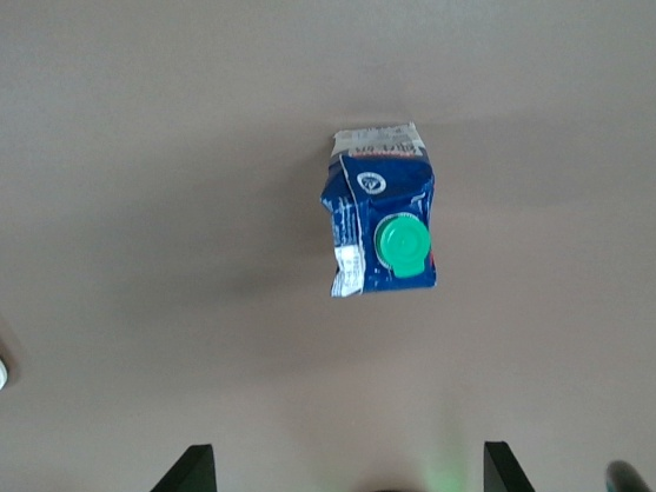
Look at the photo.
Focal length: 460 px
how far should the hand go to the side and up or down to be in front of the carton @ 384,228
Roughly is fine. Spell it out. Right: fifteen millimetres, up: eighty millimetres
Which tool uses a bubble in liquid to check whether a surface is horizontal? A spirit level
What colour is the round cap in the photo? Green
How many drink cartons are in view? One
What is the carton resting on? The carton is resting on a plain, pale greyish surface.
